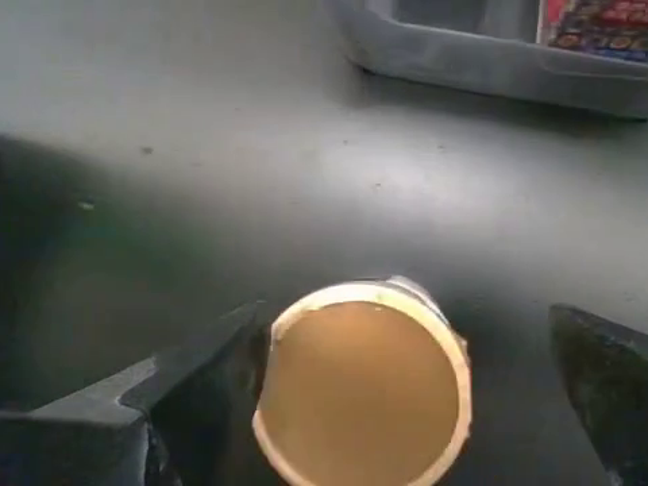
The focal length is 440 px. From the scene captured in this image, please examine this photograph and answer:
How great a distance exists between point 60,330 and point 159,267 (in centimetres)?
6.9

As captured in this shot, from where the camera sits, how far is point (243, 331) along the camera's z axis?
9.3 centimetres

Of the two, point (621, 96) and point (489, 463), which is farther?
point (489, 463)

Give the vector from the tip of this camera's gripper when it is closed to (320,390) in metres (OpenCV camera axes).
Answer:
(-0.023, 0.017, 0.002)

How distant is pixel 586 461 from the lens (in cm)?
19.5

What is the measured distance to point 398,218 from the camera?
220mm

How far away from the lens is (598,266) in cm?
19.8

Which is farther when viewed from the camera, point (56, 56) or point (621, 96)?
point (56, 56)

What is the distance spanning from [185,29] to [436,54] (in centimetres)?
14.7

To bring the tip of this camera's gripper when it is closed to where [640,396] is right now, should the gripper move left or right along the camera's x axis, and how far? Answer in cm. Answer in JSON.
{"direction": "right", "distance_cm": 3.2}

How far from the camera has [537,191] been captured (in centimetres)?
20.5

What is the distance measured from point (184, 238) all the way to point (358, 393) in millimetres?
165

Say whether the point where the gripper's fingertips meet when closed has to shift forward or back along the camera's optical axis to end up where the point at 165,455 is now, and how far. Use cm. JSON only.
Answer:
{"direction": "back", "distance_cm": 4.0}

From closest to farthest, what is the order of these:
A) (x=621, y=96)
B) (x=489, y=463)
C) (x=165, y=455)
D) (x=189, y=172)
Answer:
(x=165, y=455), (x=621, y=96), (x=489, y=463), (x=189, y=172)

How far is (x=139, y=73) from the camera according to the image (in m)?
0.254

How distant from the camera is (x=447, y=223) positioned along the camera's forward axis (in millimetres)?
214

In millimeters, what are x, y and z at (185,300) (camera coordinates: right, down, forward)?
(-73, 31, 243)

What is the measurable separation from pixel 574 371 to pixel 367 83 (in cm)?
17.8

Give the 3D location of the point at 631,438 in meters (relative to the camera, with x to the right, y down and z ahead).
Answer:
(0.055, 0.035, 0.072)

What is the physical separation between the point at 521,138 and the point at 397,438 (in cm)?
16.4

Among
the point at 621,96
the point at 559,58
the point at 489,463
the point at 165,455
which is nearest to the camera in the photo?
the point at 165,455

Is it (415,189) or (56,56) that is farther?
(56,56)

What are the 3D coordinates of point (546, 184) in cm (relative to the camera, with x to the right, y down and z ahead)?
(10.9, -2.9, 20.4)

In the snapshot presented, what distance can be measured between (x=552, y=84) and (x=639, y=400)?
153 mm

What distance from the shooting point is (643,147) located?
195 millimetres

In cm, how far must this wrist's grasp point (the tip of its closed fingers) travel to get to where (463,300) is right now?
11.4

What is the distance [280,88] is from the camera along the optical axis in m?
0.236
